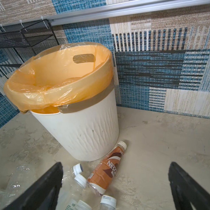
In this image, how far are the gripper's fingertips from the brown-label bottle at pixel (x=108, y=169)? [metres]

0.274 metres

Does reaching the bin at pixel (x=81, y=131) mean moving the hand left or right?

left

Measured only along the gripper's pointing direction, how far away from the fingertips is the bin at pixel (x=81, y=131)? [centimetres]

18.0 centimetres

